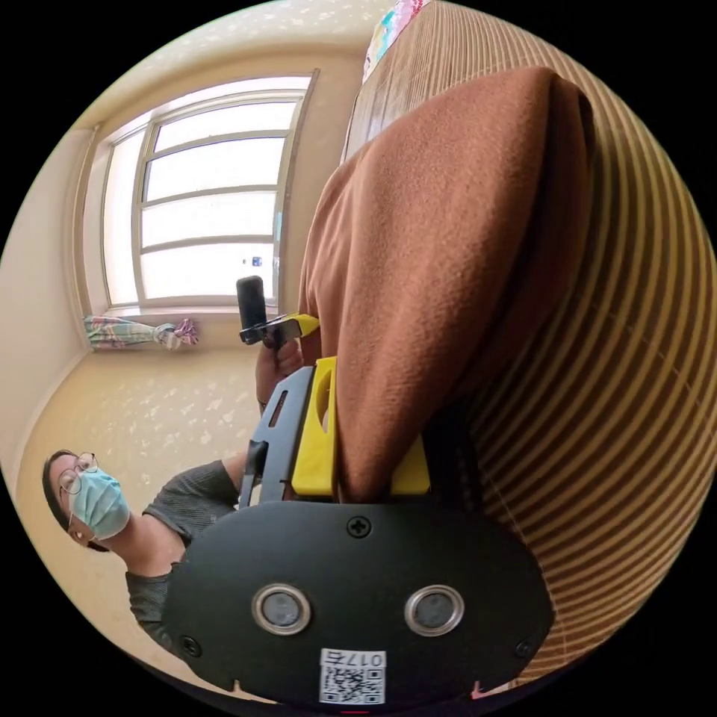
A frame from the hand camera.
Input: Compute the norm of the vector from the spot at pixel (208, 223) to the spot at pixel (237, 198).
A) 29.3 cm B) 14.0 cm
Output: A)
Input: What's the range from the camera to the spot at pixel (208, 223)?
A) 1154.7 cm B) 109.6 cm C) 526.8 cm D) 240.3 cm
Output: B)
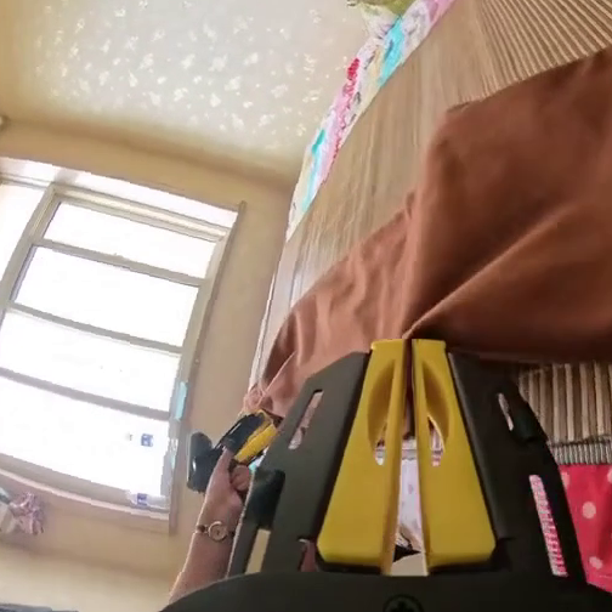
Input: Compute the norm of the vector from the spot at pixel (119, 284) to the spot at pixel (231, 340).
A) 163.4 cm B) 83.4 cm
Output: B)
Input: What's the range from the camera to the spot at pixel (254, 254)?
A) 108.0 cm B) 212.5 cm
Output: B)
